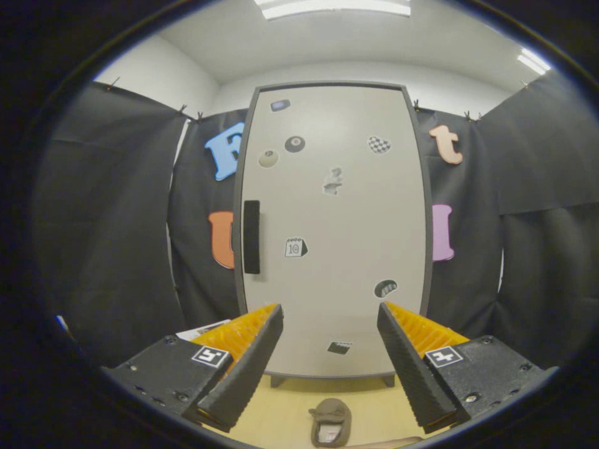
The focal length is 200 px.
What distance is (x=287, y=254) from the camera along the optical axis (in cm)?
37.5

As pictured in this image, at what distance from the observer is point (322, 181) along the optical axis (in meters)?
0.376

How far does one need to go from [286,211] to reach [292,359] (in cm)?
38.4

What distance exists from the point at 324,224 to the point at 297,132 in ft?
0.761

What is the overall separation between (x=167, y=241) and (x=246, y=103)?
4.274 ft

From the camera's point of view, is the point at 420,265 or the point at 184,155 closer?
the point at 420,265

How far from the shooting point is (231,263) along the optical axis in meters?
0.964

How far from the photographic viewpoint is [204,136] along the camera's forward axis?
109.9 centimetres

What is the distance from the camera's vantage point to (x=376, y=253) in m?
0.353

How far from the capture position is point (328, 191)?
0.373 m

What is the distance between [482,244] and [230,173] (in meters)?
1.441

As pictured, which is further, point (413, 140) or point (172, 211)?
point (172, 211)

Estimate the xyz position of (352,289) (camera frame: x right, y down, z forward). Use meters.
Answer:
(0.096, 0.139, 0.356)

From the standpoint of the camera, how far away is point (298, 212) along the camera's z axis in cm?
37.7

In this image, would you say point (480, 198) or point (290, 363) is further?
point (480, 198)

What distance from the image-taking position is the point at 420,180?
1.149 feet

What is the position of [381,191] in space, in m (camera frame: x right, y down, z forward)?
(0.153, -0.073, 0.360)

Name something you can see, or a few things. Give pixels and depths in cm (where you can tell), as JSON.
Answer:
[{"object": "black handle", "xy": [251, 237], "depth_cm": 36.3}, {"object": "closed shoe cabinet door", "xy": [345, 237], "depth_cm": 36.3}, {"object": "floor", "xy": [277, 418]}]
